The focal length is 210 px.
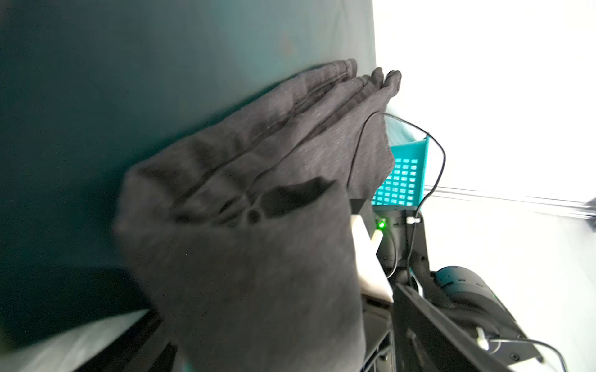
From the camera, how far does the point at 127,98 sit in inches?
2.60

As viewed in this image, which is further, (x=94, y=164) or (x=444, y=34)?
(x=444, y=34)

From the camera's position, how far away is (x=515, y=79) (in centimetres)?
42.6

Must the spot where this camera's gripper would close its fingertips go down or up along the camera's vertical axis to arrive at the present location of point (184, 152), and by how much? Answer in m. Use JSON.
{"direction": "up", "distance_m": 0.062}

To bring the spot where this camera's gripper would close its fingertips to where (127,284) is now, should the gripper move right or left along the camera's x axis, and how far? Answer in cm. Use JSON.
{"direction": "left", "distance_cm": 6.1}

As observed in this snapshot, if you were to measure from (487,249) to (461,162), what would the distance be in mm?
268

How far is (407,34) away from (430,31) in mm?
42

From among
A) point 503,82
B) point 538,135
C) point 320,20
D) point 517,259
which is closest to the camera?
point 320,20

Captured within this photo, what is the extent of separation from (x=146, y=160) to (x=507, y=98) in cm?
66.3

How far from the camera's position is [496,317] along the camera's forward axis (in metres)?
0.20

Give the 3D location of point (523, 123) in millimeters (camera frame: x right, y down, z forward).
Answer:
(535, -130, 489)

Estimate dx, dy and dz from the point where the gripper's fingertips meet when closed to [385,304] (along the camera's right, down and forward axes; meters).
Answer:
(0.076, 0.048, 0.083)

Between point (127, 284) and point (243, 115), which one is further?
point (243, 115)

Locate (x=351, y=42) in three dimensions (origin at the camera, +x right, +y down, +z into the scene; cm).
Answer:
(6.8, -16.1, 25.7)

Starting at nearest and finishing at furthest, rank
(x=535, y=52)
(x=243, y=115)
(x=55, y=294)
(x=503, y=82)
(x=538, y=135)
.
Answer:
(x=55, y=294)
(x=243, y=115)
(x=535, y=52)
(x=503, y=82)
(x=538, y=135)

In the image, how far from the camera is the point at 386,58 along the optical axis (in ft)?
1.56

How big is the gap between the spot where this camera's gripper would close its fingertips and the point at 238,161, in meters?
0.07

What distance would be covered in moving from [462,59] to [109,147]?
0.58 metres

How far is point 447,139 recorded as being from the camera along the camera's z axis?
0.58 meters

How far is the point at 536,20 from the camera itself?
0.35 m

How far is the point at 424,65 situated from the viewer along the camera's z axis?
458 millimetres

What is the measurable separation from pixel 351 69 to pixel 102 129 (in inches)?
9.26

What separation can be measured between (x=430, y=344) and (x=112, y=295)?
0.10m

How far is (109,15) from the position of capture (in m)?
0.06

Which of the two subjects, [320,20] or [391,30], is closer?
[320,20]

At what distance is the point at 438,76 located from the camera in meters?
0.47

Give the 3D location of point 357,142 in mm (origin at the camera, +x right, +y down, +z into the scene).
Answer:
(65, -40, 224)
